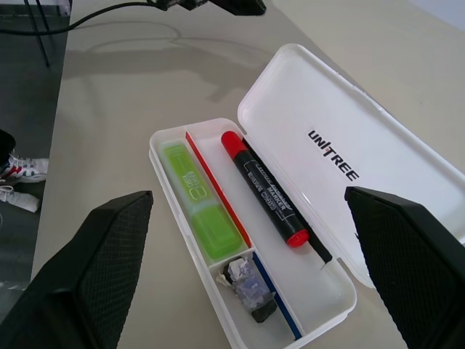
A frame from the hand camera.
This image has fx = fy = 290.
[request] Looking at the picture, what's the actual width of the green marker @ <216, 233>? Report lengths in millimetres. No need to be exact. Leave out the unit.
[reply] 26
[request] Estimate the camera's range to the green marker @ <216, 233>. Report lengths in millimetres. No need to be exact. Leave out the unit.
[reply] 210
